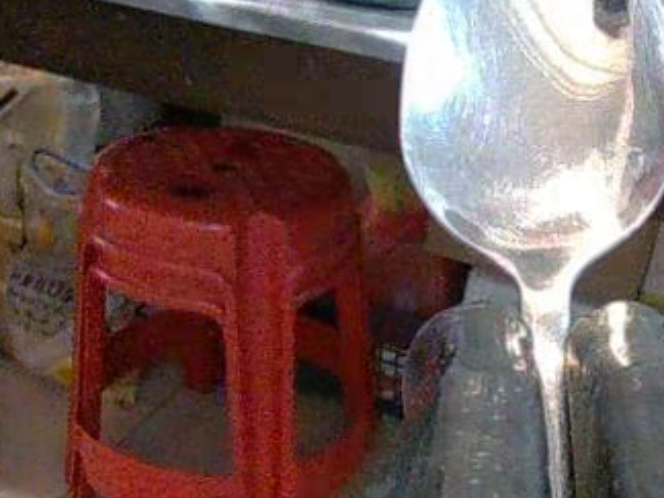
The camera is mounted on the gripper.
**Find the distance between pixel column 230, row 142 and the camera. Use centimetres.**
I'd say 104.8 centimetres.

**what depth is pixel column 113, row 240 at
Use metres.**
I'd say 0.916 metres.

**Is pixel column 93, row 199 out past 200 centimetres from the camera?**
no

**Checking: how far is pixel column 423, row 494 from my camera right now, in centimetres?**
Its depth is about 6.3 centimetres.

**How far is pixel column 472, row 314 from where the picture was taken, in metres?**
Roughly 0.092 metres from the viewpoint.

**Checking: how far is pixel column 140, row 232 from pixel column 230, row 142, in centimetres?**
Around 20.2 centimetres, point to point.

